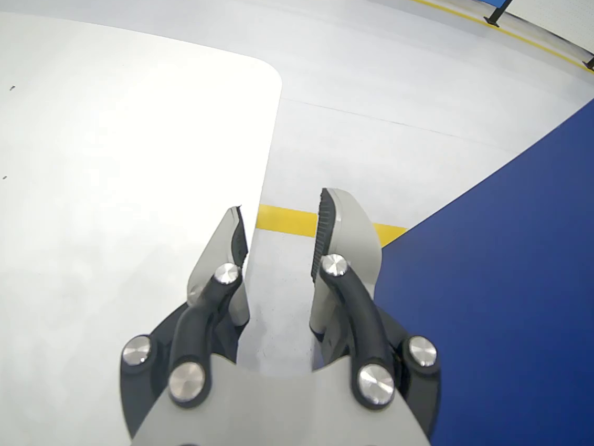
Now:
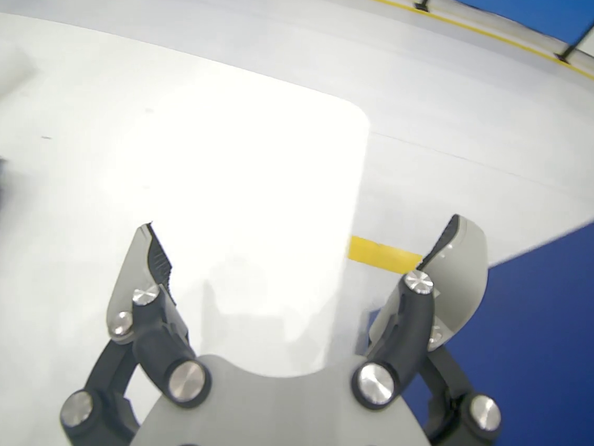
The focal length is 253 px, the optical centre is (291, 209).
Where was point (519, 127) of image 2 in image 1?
[455, 91]
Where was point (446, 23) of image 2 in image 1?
out of view
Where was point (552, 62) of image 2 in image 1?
[482, 26]
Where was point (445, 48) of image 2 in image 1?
[382, 17]
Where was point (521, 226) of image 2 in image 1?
[462, 184]
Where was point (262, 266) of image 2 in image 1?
[151, 252]
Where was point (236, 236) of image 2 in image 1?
[119, 221]
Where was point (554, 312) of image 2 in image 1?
[476, 258]
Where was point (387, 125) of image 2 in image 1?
[329, 98]
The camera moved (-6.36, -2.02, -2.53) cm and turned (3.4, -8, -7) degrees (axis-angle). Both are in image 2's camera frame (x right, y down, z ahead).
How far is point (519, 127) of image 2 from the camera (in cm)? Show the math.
Same point in image 1: (455, 91)
Lens distortion: too large to triangulate
Depth by eye ~ 145.8 cm
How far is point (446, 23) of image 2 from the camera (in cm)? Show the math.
Same point in image 1: out of view, so can't triangulate
Depth by eye ~ 205.7 cm
